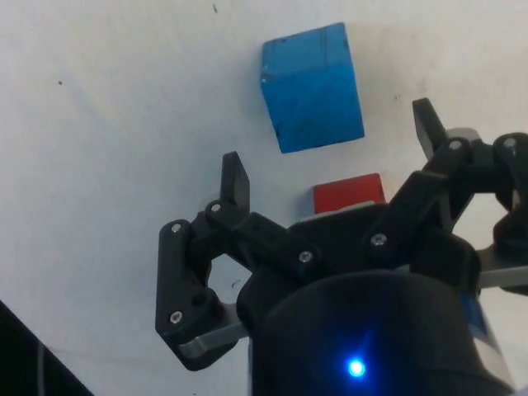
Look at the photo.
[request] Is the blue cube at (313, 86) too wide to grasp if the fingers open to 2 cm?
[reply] yes
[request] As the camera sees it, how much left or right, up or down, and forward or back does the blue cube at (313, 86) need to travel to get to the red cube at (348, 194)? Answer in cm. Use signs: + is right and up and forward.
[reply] (3.4, -5.4, 9.6)
